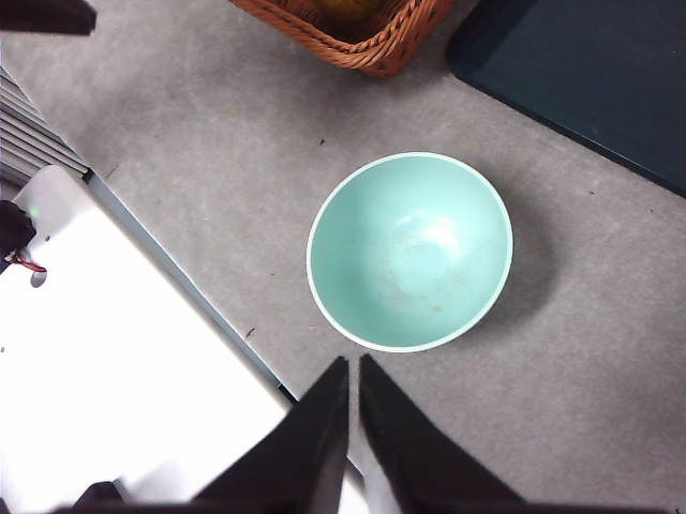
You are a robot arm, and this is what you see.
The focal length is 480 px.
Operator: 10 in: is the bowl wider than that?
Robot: No.
